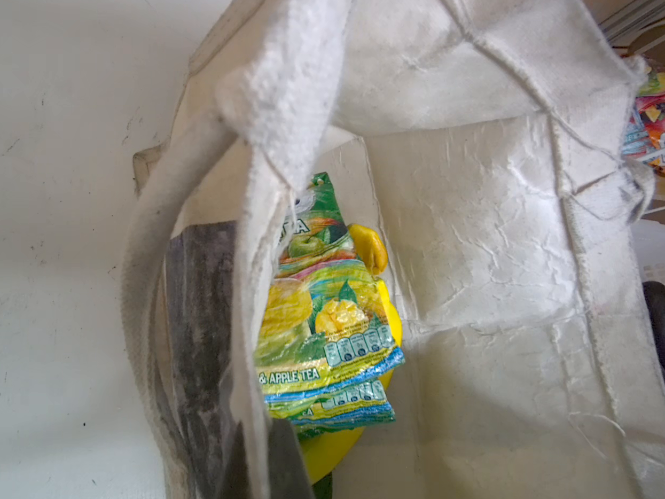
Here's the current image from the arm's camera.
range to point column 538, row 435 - 259 millimetres
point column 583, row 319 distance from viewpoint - 265 millimetres
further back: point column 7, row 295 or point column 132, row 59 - point column 132, row 59
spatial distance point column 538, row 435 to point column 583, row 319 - 75 millimetres
